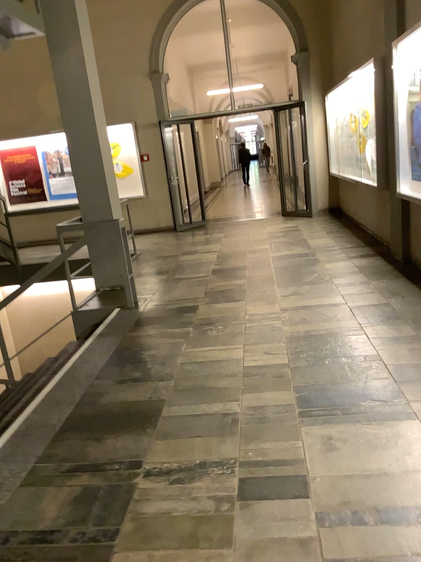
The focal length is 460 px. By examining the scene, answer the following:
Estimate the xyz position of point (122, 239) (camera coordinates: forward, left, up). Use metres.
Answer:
(4.70, 0.88, 0.42)

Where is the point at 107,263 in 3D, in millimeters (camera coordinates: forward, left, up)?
(4760, 1054, 175)

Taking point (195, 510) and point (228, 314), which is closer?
point (195, 510)

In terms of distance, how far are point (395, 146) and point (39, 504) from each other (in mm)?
4399

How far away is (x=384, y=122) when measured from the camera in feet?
15.9

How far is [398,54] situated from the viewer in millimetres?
4330

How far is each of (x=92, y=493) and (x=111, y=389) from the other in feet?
3.34

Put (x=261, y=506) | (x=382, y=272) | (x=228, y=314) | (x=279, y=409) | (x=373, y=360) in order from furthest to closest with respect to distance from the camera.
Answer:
(x=382, y=272), (x=228, y=314), (x=373, y=360), (x=279, y=409), (x=261, y=506)

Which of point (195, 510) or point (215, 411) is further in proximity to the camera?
point (215, 411)

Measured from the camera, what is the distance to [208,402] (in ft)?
9.00

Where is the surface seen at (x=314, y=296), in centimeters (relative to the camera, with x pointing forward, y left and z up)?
(431, -96, -15)

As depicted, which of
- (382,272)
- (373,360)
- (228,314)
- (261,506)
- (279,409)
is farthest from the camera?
(382,272)

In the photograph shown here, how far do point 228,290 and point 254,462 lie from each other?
110 inches

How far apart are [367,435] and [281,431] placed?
0.41 meters

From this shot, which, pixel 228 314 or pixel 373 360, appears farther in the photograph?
pixel 228 314

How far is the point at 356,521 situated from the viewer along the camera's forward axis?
5.72 ft

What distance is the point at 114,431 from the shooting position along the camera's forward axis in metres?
2.56

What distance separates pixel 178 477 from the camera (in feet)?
6.95

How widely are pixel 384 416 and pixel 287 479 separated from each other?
0.69m

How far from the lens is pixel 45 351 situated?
499 centimetres

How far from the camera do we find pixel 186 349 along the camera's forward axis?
3555 millimetres

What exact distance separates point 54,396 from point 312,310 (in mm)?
2174

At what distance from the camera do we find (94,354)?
372 cm
